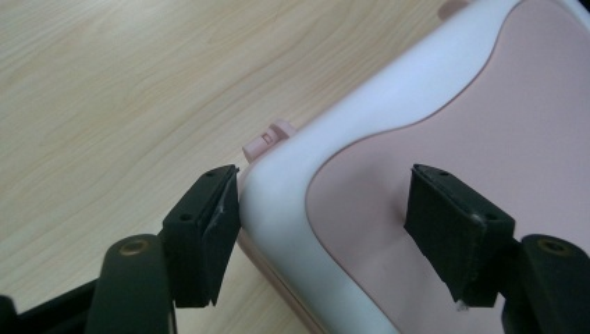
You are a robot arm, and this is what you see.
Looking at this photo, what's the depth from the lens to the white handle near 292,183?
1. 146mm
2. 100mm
2
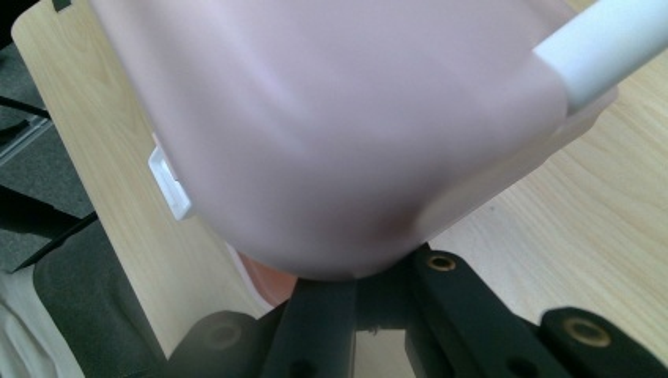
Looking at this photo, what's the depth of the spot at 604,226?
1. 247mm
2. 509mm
1
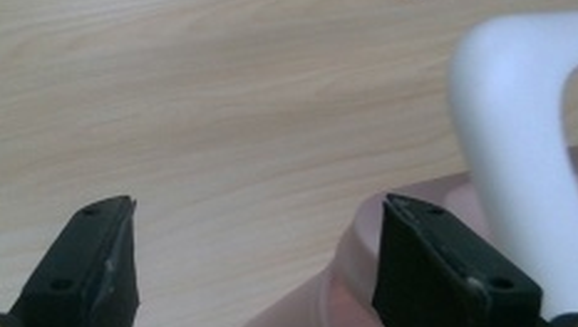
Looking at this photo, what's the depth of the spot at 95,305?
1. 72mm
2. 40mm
1
